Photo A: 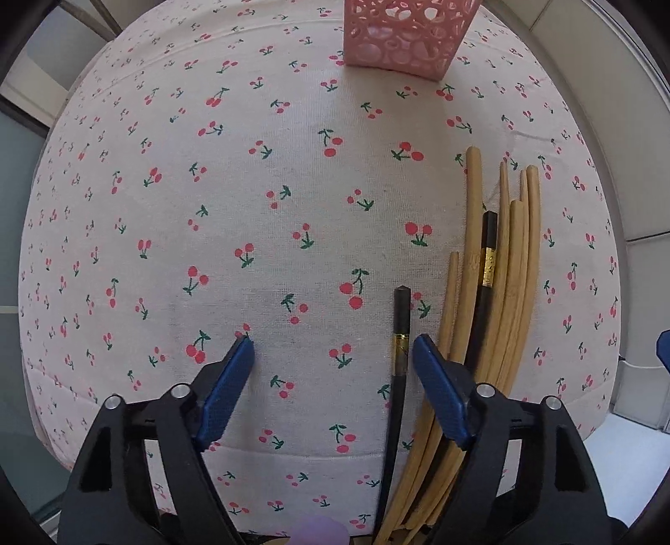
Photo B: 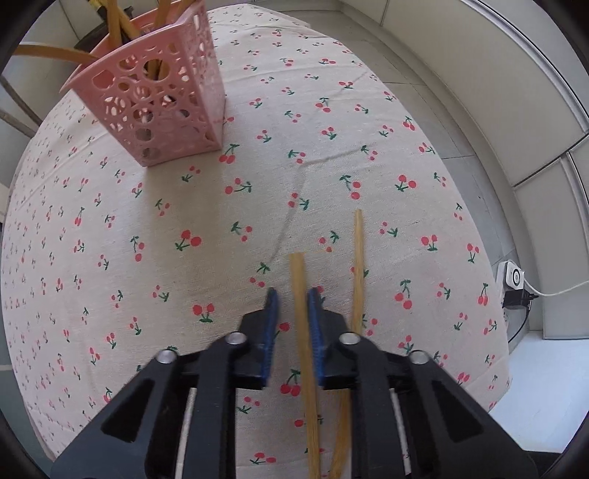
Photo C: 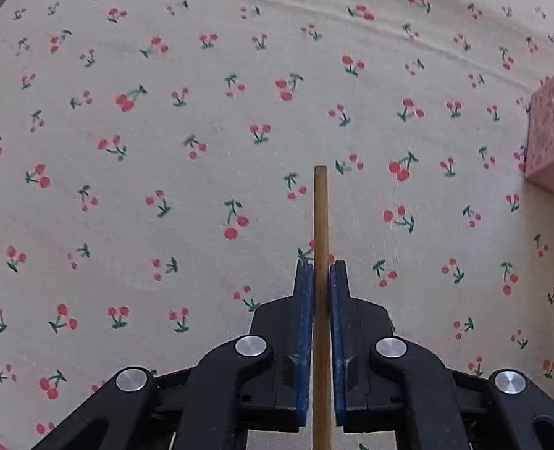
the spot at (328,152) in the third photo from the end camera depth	5 inches
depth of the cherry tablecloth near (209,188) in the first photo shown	5 inches
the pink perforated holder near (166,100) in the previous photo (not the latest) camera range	4 inches
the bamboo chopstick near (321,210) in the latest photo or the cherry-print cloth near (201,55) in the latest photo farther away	the cherry-print cloth
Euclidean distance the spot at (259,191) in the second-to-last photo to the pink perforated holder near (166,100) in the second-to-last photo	3 inches
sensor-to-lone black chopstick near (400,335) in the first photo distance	5 inches
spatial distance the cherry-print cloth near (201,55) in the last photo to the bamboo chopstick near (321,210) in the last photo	5 inches
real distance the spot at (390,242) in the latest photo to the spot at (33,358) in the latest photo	8 inches
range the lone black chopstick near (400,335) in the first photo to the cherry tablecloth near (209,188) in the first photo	5 inches
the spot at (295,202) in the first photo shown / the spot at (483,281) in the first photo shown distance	4 inches
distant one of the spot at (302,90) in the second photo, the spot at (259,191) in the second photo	the spot at (302,90) in the second photo
